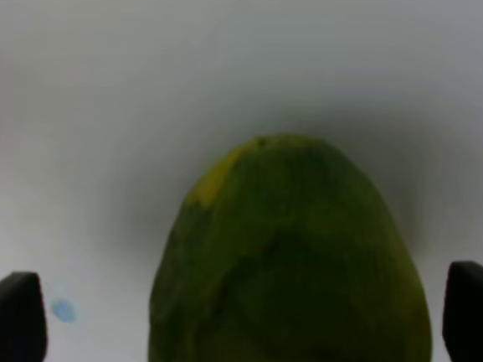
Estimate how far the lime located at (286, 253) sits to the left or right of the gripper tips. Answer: right by 0.3 inches
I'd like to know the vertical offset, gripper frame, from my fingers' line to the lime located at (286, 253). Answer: up by 0.7 inches
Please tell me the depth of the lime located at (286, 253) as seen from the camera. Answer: 4.0 inches
